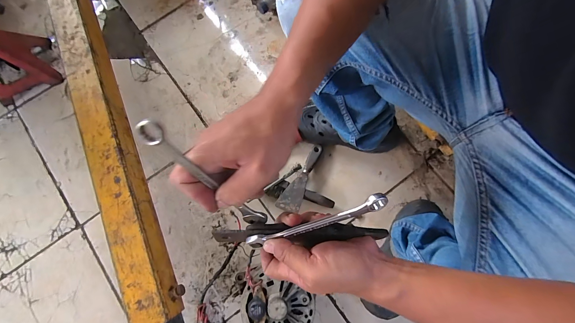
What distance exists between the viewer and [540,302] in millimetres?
213

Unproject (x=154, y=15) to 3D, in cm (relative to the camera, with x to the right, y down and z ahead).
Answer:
(-40.1, -44.0, 80.4)

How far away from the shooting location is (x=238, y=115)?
0.734 ft

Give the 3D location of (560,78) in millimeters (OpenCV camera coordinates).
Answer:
(235, -72, 231)

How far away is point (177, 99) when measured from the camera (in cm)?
75.7

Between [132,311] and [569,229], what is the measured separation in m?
0.643

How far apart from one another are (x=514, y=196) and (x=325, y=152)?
424 millimetres

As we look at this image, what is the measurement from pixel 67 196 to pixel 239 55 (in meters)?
0.594

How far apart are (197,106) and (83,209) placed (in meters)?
0.395

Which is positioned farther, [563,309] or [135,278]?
[135,278]

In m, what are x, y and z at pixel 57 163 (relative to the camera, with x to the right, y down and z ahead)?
(-0.613, 0.005, 0.713)

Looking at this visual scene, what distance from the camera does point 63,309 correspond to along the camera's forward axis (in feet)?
2.095

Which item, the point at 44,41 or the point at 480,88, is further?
the point at 44,41

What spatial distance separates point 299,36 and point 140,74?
2.352 feet

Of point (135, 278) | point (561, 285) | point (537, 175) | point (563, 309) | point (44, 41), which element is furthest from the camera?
point (44, 41)

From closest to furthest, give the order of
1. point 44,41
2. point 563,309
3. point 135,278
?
point 563,309
point 135,278
point 44,41

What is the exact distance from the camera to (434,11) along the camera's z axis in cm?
33.4

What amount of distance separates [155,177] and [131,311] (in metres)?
0.335

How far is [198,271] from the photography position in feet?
2.144

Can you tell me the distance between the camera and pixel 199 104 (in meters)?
0.759

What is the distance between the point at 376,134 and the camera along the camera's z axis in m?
0.586

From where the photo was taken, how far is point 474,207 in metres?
0.354

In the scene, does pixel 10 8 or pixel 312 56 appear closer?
pixel 312 56
